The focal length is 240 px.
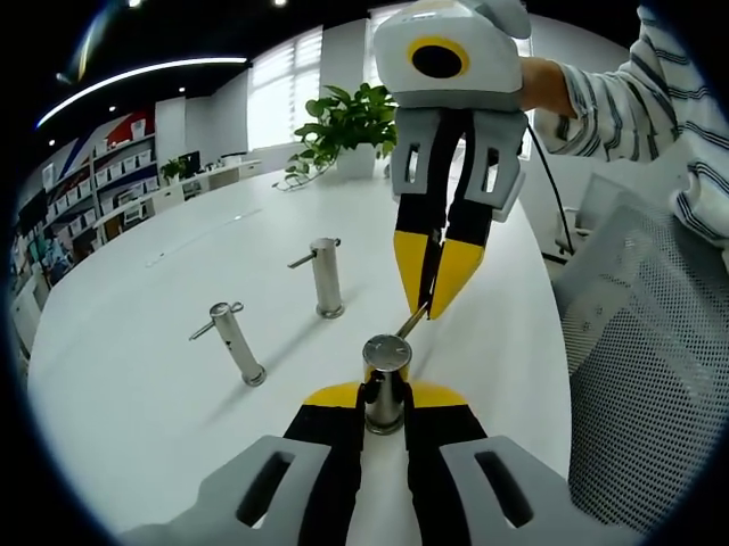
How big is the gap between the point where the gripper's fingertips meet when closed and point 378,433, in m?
0.031

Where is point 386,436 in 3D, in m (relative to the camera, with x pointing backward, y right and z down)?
(-0.116, 0.003, 0.090)

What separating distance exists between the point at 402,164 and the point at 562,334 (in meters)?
0.207

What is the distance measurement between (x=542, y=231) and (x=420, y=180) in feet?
8.211

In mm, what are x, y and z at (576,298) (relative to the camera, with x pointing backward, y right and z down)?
(-212, 229, 24)

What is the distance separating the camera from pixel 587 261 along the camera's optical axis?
20.7 cm

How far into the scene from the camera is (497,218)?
11.3cm

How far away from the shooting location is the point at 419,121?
12.3cm

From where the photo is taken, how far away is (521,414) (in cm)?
12.0

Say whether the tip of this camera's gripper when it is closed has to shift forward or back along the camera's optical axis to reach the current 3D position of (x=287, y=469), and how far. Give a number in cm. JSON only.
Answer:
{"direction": "back", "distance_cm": 6.7}

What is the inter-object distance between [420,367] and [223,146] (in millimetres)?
5273

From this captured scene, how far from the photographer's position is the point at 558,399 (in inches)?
4.84

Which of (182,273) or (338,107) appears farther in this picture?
(338,107)

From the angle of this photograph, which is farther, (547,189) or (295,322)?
(547,189)

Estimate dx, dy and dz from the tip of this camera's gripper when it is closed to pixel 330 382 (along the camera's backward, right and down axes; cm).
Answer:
(-3.1, -3.6, 1.1)

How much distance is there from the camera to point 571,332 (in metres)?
0.199

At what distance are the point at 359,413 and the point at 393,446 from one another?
57 mm

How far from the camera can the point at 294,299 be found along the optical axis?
22.0cm

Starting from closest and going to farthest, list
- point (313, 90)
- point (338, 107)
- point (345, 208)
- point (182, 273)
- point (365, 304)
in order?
point (365, 304) → point (182, 273) → point (345, 208) → point (338, 107) → point (313, 90)

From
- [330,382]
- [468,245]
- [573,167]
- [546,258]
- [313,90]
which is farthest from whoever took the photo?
[313,90]

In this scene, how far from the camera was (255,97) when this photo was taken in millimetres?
2727

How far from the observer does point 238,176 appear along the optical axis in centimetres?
254.0

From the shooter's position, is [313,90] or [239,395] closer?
[239,395]

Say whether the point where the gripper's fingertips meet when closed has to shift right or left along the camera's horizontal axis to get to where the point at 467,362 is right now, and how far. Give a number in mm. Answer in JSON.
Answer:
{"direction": "right", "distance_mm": 60}

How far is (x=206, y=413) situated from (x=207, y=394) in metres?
0.017

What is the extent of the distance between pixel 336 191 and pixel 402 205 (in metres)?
0.539

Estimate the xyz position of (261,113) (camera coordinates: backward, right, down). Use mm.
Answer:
(-2838, -1906, -2640)
